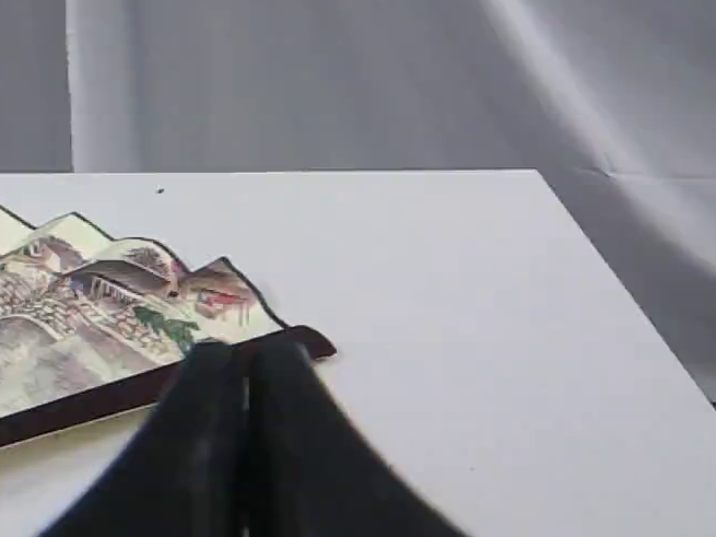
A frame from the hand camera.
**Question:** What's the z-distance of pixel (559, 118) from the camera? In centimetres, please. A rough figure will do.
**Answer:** 151

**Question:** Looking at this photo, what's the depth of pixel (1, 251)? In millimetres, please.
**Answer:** 562

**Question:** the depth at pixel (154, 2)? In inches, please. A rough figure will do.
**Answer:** 54

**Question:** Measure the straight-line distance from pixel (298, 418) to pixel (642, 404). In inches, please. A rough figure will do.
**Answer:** 16

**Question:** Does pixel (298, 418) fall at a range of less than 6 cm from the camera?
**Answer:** No.

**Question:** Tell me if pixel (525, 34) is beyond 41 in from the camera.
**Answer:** Yes.

